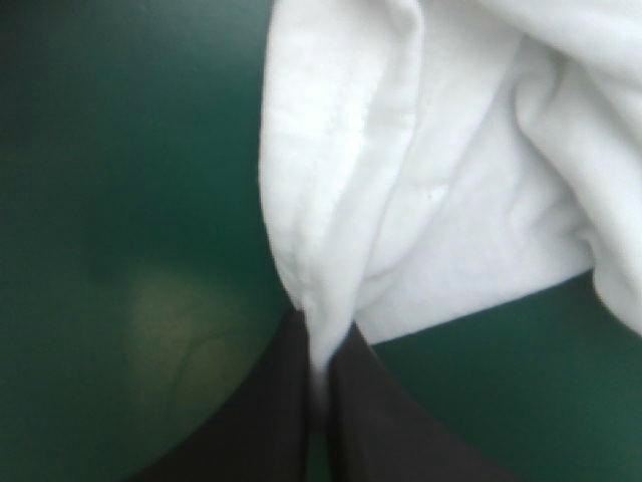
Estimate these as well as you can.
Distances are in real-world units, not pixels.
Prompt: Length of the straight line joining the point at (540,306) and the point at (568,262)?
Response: 1.3 centimetres.

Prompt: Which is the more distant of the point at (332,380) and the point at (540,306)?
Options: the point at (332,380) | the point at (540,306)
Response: the point at (540,306)

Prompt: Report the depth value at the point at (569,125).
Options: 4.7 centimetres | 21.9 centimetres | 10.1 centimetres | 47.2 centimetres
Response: 10.1 centimetres

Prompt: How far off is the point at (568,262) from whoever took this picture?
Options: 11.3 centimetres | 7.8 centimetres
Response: 11.3 centimetres

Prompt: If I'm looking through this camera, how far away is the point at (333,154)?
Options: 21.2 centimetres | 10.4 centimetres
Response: 10.4 centimetres

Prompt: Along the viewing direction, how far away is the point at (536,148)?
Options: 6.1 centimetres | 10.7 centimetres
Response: 10.7 centimetres

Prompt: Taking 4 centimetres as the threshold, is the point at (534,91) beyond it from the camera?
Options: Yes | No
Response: Yes

